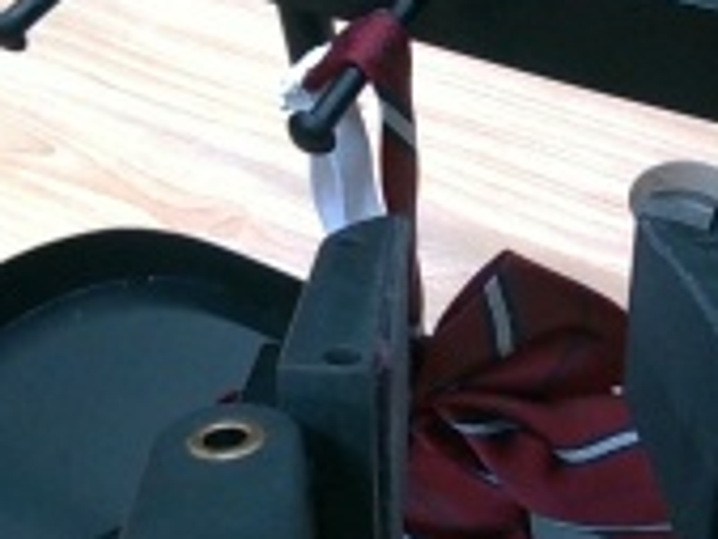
depth of point column 252, row 227:
39cm.
the black hook rack at pixel column 567, row 19 distance to camera:
16cm.
depth reading for point column 214, row 163:
42cm.
